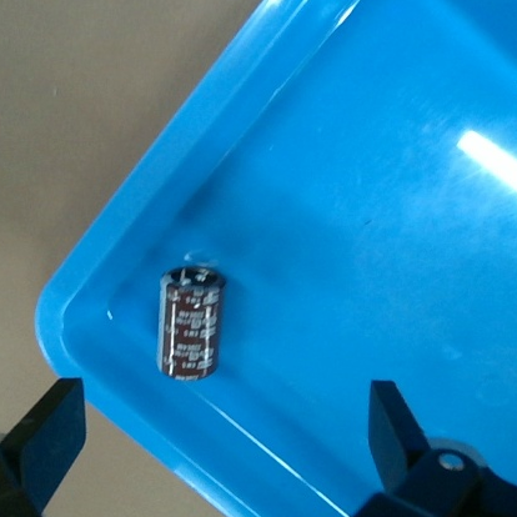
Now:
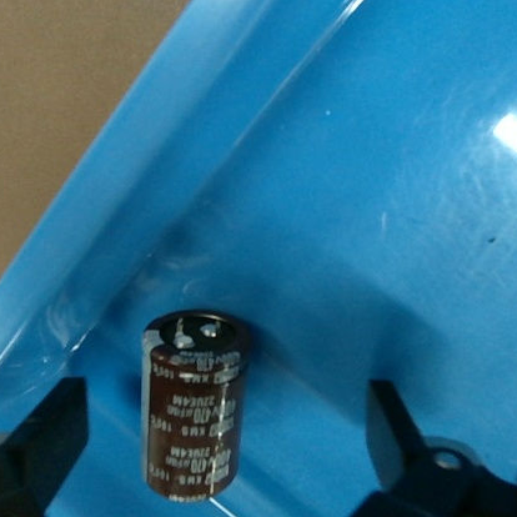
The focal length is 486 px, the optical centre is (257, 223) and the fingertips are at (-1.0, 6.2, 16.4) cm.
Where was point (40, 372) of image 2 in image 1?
[93, 308]
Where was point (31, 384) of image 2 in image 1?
[87, 315]
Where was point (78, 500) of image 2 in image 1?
[116, 385]
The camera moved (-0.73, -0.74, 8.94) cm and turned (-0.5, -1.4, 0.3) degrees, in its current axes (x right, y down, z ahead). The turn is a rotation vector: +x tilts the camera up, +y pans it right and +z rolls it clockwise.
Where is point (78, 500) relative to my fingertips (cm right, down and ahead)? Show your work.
Same point in image 1: (116, 385)
Lens distortion: small
Corrected for the turn = (116, 385) rotated by (0.5, 1.4, -0.3) degrees = (130, 380)
Disparity in y = 380 - 500 = -120 px
Pixels from centre = 380 - 223 = 157 px
Depth = (focal length × move down - pixels from centre × move ahead) / disparity = (486 × (-0.74) - 157 × 8.94) / (-120) = (-359.64 - 1403.58) / (-120) = -1763.22 / (-120) = 14.7 cm
Right of the camera = (x - centre x) × depth / focal length = (78 - 257) × 14.7 / 486 = -5.4 cm
Down from the camera = (y - centre y) × depth / focal length = (500 - 223) × 14.7 / 486 = 8.4 cm
Offset = (right, down, depth) - fingertips = (-5.4, 8.4, 14.7) - (-1.0, 6.2, 16.4) = (-4.4, 2.2, -1.7) cm
Would the fingertips close on that exact spot? no
